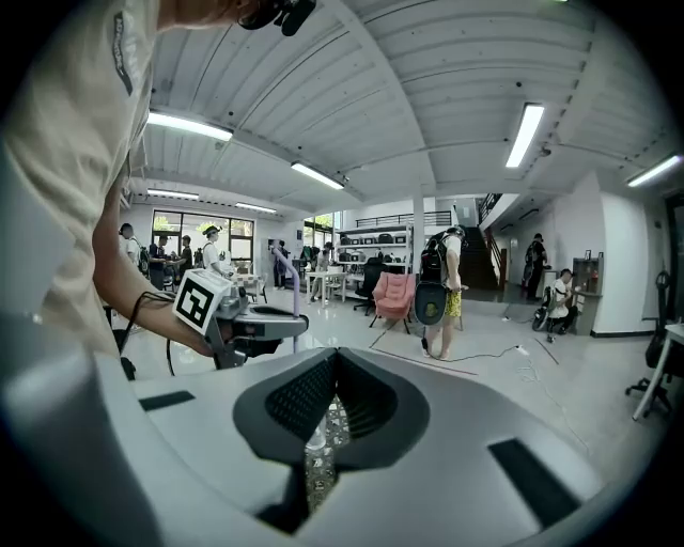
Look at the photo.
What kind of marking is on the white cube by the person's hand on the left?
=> A black-and-white square fiducial marker
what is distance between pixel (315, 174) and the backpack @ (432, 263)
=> 2.22 m
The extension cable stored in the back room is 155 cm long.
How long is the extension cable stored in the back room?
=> The extension cable in the back room is 155 cm long.
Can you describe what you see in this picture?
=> A gripper is in the foreground of a bright, white-walled indoor space, with a person's arm holding another device on the left and several people, chairs, tables and shelves in the background.
